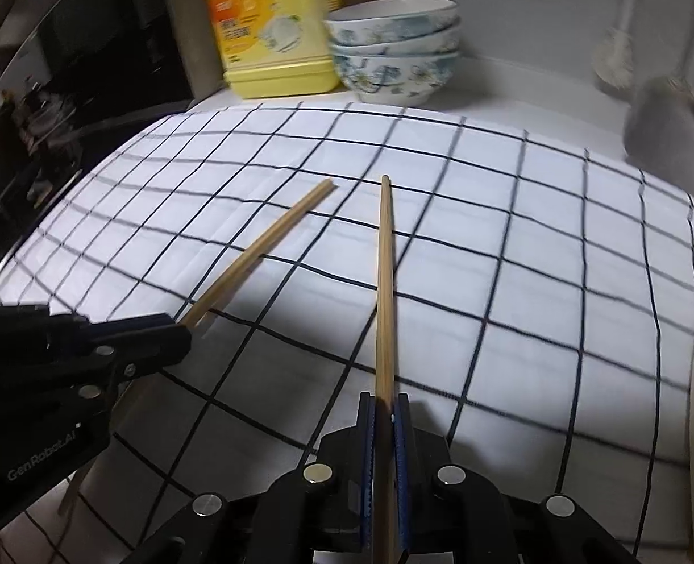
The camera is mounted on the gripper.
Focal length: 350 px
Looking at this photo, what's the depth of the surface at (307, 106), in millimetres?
281
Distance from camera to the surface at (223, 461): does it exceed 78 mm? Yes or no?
yes
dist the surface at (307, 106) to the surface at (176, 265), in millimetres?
182
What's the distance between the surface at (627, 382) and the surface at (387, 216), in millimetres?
149
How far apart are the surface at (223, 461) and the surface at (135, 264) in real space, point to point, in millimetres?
145
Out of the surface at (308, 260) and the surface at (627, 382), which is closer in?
surface at (627, 382)
